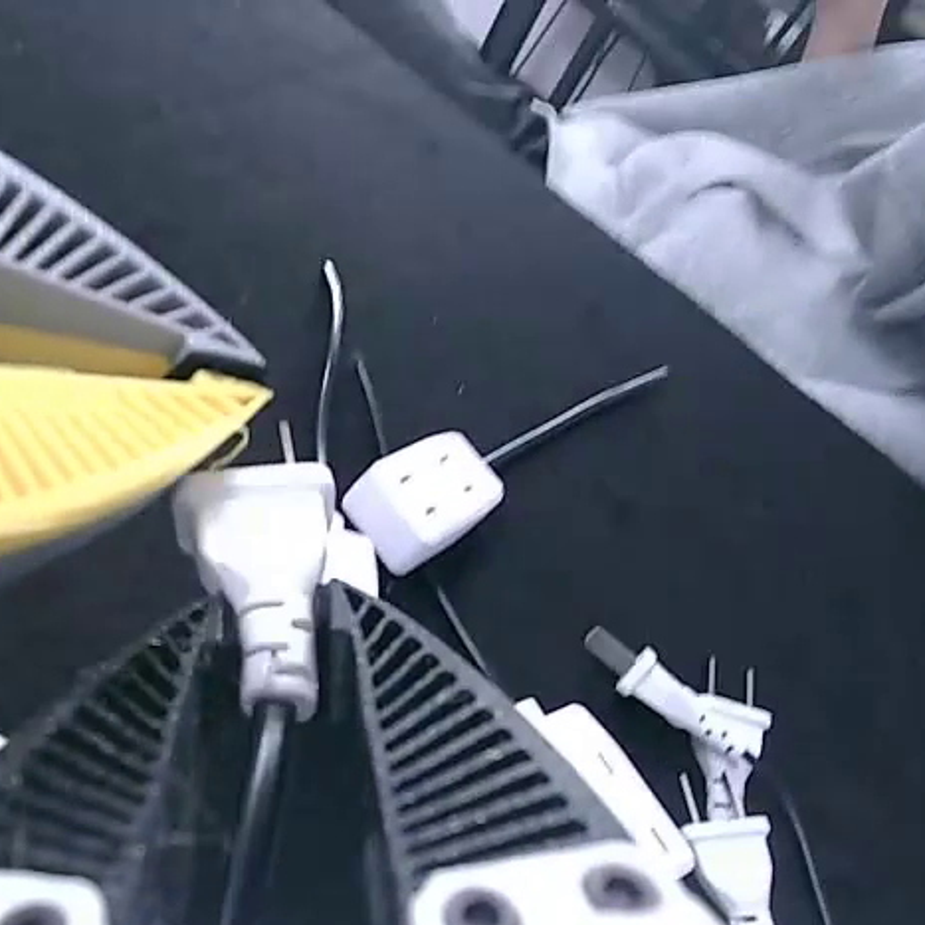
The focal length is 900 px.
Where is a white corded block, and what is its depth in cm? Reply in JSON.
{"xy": [418, 500], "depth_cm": 26.3}
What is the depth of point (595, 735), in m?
0.244
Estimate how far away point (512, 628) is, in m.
0.277
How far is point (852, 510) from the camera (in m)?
0.378
